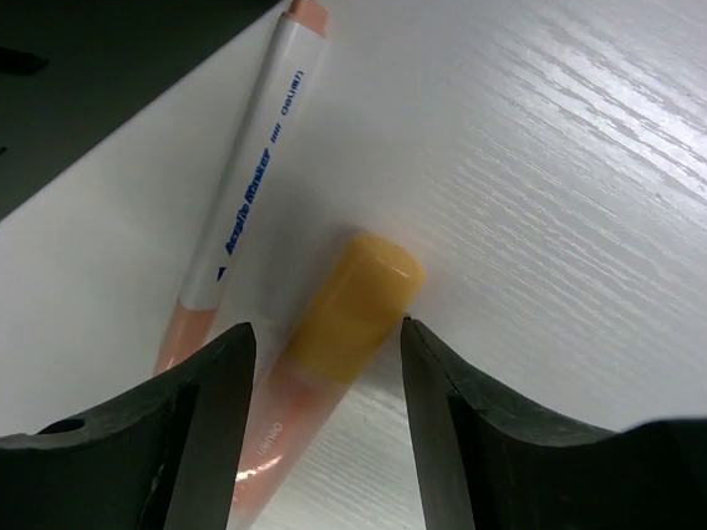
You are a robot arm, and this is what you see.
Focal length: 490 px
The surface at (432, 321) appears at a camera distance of 151 mm.
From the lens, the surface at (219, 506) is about 111 mm away.
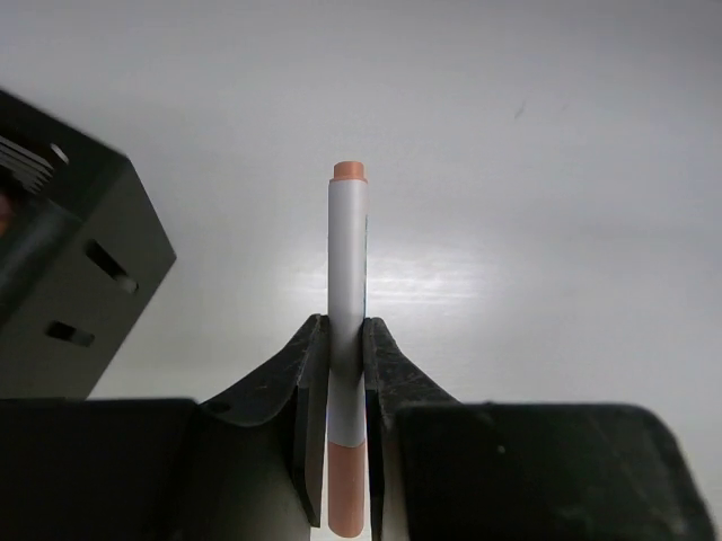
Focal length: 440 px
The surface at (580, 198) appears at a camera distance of 368 mm.
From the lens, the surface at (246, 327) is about 272 mm away.
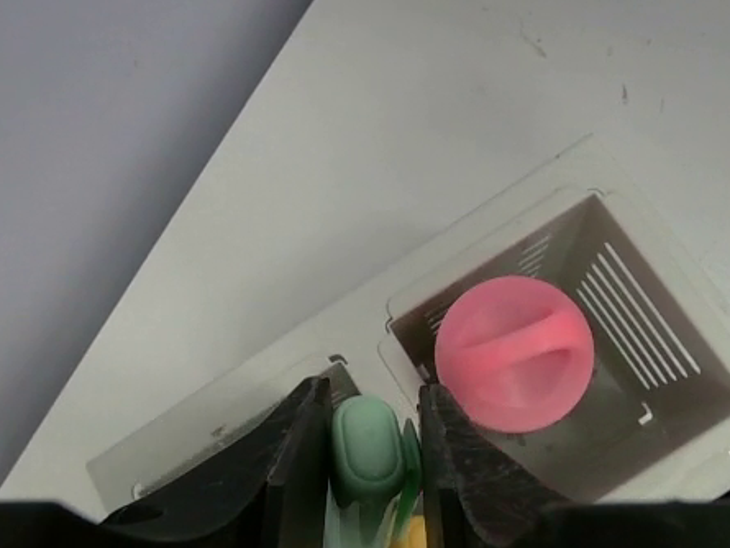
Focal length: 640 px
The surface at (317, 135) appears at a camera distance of 358 mm.
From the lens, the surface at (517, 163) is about 334 mm away.
